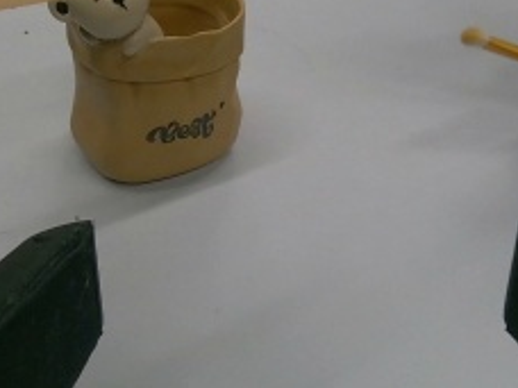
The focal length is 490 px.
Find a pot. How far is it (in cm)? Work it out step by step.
Pixel: (153, 91)
Endpoints: (73, 63), (239, 63)
Size in pixels = 239 - 73 = 166 px
Real size ≈ 7.2 cm
Distance from the camera = focal length * real size / size in pixels = 490 * 7.2 / 166 = 21.3 cm
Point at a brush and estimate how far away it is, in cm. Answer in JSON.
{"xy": [507, 51], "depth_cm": 26.5}
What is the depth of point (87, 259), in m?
0.09
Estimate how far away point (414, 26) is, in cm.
38.7
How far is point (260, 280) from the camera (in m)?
0.22
